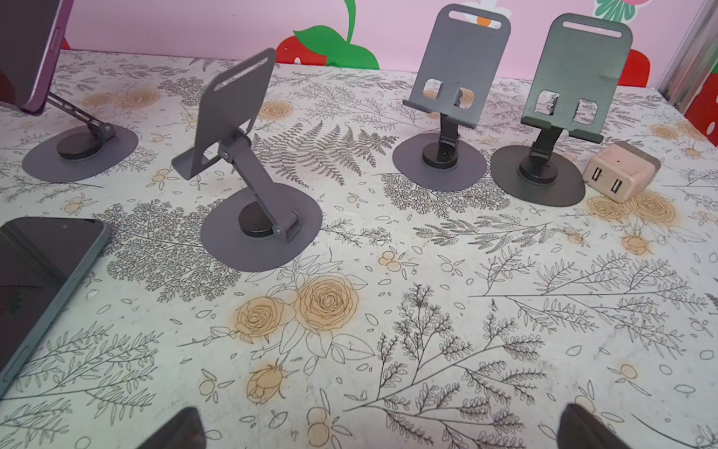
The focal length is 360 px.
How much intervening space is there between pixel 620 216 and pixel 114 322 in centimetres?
36.7

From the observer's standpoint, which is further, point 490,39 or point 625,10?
point 625,10

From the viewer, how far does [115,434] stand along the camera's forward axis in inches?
7.17

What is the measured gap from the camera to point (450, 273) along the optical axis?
246 mm

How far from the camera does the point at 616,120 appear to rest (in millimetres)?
390

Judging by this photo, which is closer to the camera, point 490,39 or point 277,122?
point 490,39

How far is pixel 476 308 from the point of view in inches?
8.95

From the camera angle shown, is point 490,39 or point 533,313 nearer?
point 533,313

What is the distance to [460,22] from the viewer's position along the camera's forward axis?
0.904 ft

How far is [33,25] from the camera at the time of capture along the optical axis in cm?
27.1

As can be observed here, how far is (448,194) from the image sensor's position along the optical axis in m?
0.302

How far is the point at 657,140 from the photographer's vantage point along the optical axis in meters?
0.361

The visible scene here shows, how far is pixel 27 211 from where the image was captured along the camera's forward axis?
0.942 feet

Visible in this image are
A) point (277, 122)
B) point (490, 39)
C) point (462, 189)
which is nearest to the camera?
point (490, 39)

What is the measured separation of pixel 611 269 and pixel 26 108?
0.426 m

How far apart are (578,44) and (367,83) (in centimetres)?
23.9

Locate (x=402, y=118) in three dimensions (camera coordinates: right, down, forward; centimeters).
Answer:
(4.8, -10.7, 38.7)

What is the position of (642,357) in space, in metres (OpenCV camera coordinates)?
(0.167, 0.073, 0.204)

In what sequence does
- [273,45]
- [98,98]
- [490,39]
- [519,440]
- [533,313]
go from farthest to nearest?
[273,45], [98,98], [490,39], [533,313], [519,440]

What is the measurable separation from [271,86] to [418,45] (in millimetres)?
205

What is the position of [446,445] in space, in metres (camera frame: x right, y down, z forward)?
(0.043, 0.101, 0.176)

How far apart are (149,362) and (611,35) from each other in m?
0.366

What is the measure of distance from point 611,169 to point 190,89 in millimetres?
435
